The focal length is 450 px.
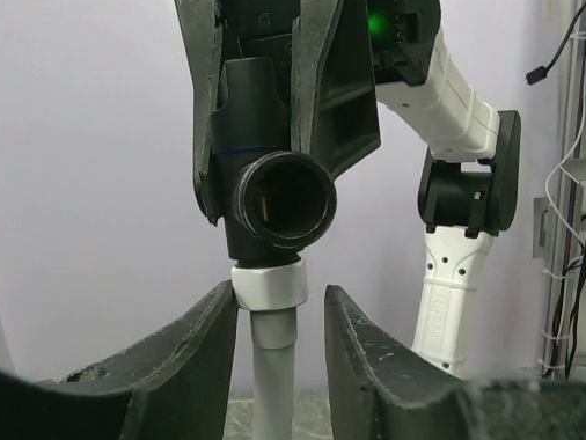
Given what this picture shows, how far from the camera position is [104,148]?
0.778 metres

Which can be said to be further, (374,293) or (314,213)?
(374,293)

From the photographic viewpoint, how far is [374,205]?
75.3cm

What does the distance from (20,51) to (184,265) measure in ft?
1.453

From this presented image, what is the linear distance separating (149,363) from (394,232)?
2.316 feet

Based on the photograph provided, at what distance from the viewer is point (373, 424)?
50 millimetres

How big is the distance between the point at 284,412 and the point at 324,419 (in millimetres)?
609

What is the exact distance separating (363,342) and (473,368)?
80.4cm

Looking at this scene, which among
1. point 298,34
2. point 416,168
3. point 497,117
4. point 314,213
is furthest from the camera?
point 416,168

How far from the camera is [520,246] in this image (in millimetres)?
756

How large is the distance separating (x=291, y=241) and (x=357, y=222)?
26.24 inches

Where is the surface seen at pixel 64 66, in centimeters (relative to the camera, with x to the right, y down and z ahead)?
(-37.5, -25.1, 75.5)

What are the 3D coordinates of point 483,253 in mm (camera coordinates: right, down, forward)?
(206, 36, 484)

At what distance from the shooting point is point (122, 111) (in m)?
0.762

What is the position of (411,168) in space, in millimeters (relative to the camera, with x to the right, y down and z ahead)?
(192, -83, 735)

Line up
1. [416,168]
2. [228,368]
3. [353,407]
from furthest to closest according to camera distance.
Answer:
[416,168]
[228,368]
[353,407]

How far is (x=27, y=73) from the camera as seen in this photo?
76.3cm

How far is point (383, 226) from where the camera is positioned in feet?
2.489

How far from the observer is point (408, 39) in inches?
11.76

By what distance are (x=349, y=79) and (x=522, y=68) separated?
658 millimetres

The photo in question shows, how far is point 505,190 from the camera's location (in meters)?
0.471

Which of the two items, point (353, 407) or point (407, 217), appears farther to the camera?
point (407, 217)
